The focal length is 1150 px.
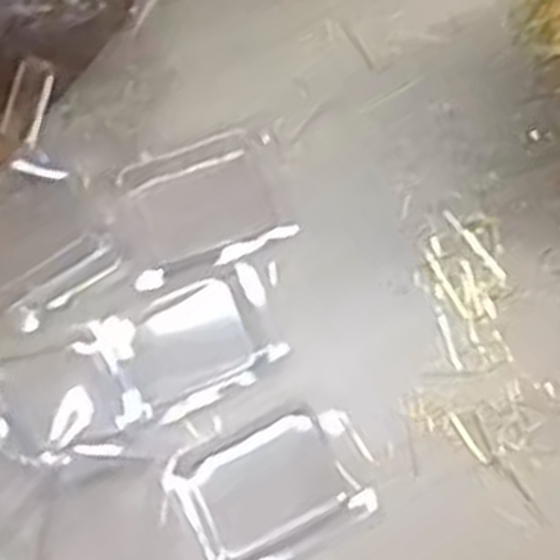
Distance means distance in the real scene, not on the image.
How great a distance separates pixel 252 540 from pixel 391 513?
70 mm

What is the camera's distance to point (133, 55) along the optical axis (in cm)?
65.3

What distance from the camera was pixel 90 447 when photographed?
0.593 metres

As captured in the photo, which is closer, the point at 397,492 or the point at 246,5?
the point at 397,492

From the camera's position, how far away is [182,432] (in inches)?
23.49

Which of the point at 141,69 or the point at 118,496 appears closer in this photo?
the point at 118,496

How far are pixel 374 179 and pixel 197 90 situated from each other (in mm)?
111

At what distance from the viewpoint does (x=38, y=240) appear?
63.0cm

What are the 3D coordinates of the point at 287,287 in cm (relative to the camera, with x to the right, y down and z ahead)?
(0.4, 0.4, 60.4)

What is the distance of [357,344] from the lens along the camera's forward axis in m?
0.600

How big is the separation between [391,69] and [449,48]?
3.5 centimetres

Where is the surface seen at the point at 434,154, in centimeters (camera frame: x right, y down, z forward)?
(8.4, -6.8, 62.3)

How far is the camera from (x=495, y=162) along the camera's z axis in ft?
2.035

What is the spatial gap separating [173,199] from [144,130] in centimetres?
4.4

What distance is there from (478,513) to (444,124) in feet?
0.683

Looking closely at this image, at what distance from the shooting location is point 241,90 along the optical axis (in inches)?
24.84

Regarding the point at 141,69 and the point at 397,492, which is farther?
the point at 141,69

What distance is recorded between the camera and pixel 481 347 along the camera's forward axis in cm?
59.7

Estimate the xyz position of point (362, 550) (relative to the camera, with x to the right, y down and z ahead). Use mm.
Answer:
(41, 134, 583)

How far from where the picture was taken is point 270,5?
25.40 inches

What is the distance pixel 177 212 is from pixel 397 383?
14.8cm
